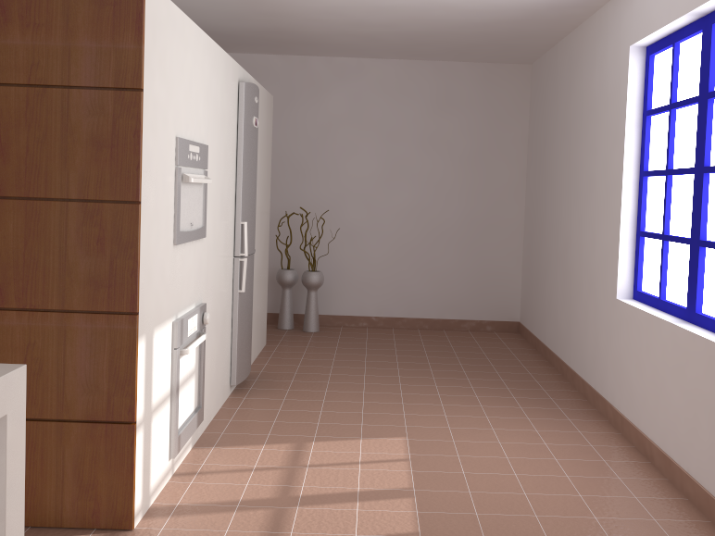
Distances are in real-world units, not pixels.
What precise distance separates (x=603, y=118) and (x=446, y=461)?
2.42 meters

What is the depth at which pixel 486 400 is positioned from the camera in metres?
5.12

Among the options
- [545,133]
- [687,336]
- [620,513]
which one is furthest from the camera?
[545,133]

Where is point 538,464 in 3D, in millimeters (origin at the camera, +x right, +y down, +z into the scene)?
(865, 936, 3932)

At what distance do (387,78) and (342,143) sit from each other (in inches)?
28.8

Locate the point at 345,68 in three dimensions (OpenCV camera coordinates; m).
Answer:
(-0.11, -1.84, 7.53)

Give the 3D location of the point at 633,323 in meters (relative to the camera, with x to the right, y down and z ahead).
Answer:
(1.47, 0.30, 4.36)

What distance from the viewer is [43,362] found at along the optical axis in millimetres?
3012

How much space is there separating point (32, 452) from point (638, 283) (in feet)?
10.6

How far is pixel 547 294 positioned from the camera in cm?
651

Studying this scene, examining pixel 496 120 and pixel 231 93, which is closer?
pixel 231 93

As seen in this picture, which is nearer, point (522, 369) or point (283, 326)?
point (522, 369)

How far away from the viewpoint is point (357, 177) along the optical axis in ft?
25.0

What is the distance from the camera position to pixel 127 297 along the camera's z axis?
2.98m

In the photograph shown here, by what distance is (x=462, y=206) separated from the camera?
7623 millimetres

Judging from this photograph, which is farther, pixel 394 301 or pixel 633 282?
pixel 394 301

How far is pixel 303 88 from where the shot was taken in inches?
297

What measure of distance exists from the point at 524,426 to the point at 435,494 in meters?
1.23

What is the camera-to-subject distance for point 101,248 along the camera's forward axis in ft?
9.74

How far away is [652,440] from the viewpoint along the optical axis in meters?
4.02

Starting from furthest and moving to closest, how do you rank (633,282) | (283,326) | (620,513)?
(283,326) → (633,282) → (620,513)

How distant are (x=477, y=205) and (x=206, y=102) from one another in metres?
4.05

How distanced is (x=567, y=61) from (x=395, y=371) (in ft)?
8.64
